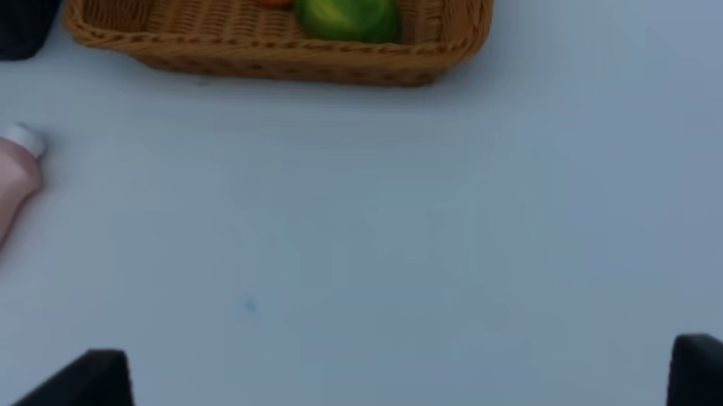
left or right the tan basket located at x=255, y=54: left
